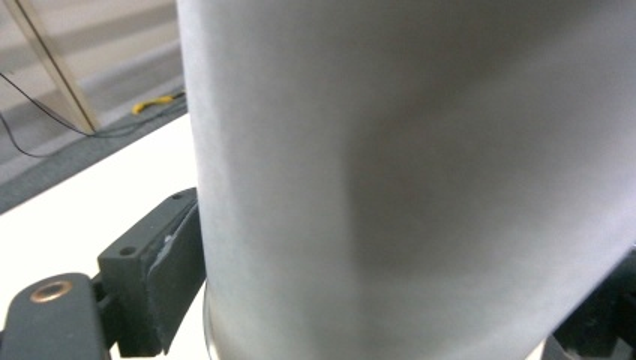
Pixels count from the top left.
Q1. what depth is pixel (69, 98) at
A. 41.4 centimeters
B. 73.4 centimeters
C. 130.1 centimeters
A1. C. 130.1 centimeters

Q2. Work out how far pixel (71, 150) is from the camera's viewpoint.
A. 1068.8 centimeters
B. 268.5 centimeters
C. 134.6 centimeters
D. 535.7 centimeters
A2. C. 134.6 centimeters

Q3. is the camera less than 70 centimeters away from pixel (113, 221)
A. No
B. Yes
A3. B. Yes

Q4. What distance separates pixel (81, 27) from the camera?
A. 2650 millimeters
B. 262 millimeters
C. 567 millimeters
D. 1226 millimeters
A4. D. 1226 millimeters

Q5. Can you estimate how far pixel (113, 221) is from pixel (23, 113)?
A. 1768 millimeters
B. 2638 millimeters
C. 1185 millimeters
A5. C. 1185 millimeters

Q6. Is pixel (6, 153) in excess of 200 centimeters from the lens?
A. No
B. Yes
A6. A. No

